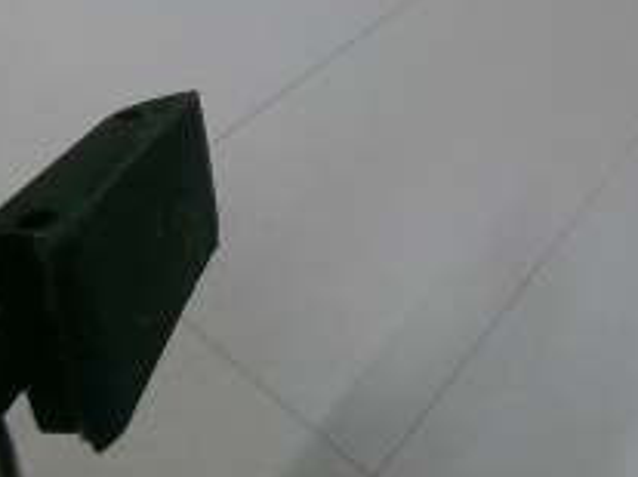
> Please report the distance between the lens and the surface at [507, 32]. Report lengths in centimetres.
The depth is 20.8 centimetres.
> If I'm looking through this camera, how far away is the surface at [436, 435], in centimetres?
Its depth is about 13.2 centimetres.
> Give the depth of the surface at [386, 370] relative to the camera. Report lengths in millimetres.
It's 141 millimetres away.
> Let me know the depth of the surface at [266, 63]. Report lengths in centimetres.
The camera is 20.3 centimetres from the surface at [266, 63].
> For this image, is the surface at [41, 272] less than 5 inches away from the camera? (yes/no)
Yes
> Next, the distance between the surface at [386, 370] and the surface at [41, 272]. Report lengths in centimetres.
About 8.5 centimetres.
